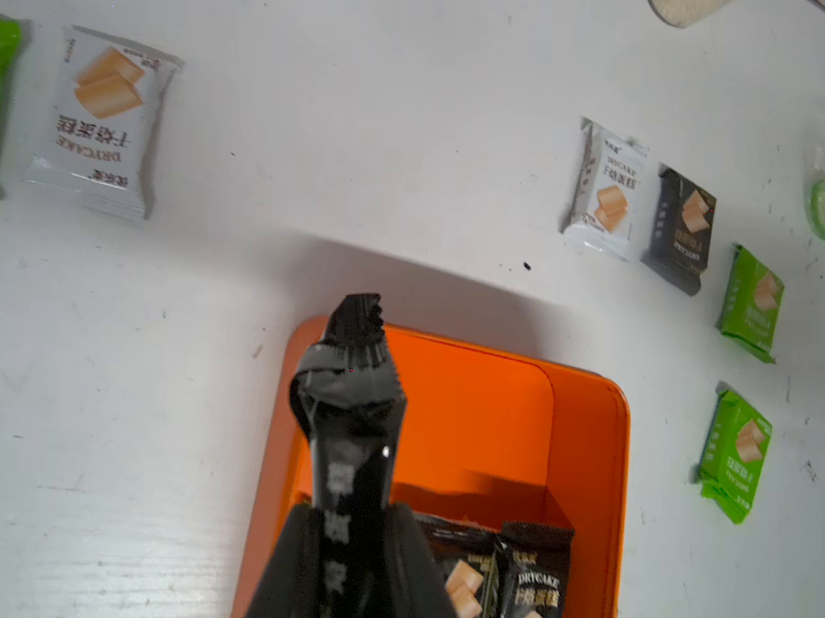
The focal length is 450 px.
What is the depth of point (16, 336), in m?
0.207
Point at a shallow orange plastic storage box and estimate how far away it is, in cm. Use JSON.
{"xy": [517, 428], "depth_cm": 29.0}
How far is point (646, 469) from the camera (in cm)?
32.6
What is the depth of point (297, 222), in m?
0.257
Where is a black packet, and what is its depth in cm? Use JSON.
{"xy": [530, 584], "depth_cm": 24.7}
